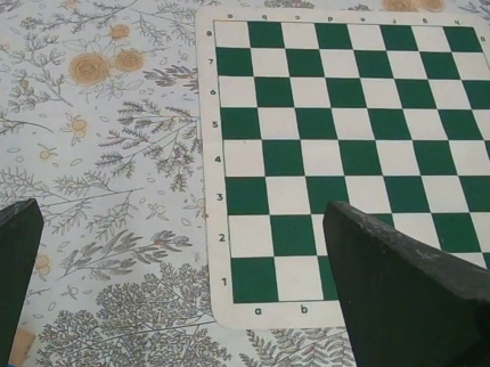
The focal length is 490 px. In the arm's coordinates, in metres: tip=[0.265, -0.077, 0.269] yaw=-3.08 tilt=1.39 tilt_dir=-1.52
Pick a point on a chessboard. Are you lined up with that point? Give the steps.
Chessboard: pixel (362, 113)
Going straight down, the gripper lands at: (159, 340)
Offset right in the image ≈ 0.195 m
Offset up in the image ≈ 0.212 m
Image right, in the arm's axes = (cos(yaw), sin(yaw)) = (cos(-3.08), sin(-3.08)) = (-0.998, -0.062)
Image up, in the arm's axes = (-sin(yaw), cos(yaw)) = (0.062, -0.998)
Move = offset right × image right + offset up × image up = 0.195 × (-0.998, -0.062) + 0.212 × (0.062, -0.998) = (-0.181, -0.224) m
Goal = tip + move = (0.265, -0.077) + (-0.181, -0.224) = (0.084, -0.301) m
Distance to move = √((-0.181)² + (-0.224)²) = 0.288 m
Lined up (within 0.02 m)? 0.288 ≥ 0.02, so no
